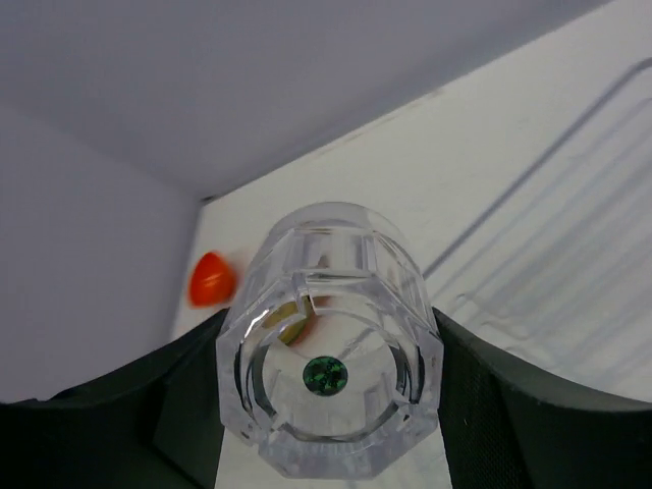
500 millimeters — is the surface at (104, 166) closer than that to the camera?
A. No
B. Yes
A
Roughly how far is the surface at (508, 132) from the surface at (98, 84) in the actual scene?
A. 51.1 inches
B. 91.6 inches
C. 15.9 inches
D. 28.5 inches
D
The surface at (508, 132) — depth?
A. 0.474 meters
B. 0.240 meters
A
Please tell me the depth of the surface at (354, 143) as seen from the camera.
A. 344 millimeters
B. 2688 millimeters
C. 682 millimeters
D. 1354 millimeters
C
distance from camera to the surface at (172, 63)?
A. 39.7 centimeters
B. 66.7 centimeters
B
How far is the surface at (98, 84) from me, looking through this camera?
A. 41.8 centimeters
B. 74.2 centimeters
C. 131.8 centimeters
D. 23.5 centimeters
B
